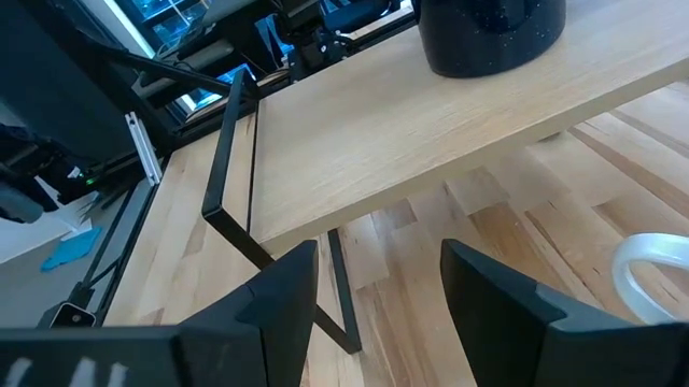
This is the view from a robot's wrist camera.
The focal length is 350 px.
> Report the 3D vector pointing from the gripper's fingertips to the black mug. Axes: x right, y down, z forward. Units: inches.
2.7, -4.4, 3.7
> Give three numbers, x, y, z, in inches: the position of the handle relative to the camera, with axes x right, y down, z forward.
5.3, 1.0, 6.3
